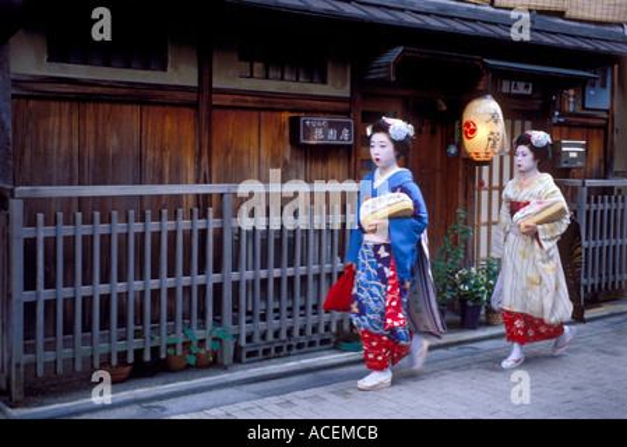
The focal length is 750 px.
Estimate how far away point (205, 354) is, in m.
7.109
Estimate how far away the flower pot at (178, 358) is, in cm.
698.8
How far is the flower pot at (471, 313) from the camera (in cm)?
893.8
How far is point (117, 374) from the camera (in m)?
6.609
